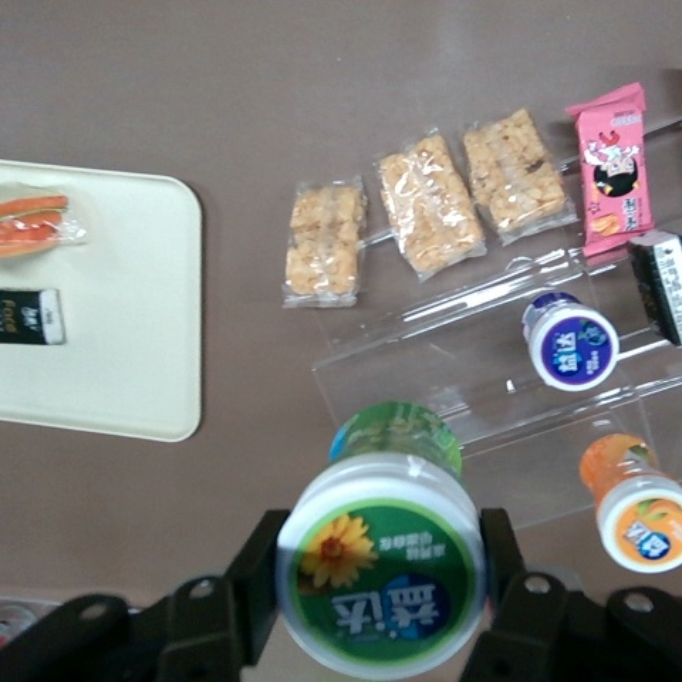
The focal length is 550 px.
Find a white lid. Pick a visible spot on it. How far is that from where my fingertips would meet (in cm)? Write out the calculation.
Where the fingertips would meet: at (389, 530), depth: about 15.5 cm
White lid: at (671, 547), depth: about 31.0 cm
Ahead = object depth - fingertip depth = 31.0 - 15.5 = 15.5 cm
Right of the fingertips: about 15.1 cm
Down from the fingertips: about 6.4 cm
Distance = sqrt(ahead^2 + right^2 + down^2) = sqrt(15.5^2 + 15.1^2 + 6.4^2) = 22.6 cm
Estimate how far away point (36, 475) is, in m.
0.600
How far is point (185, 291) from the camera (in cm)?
53.7
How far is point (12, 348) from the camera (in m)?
0.565
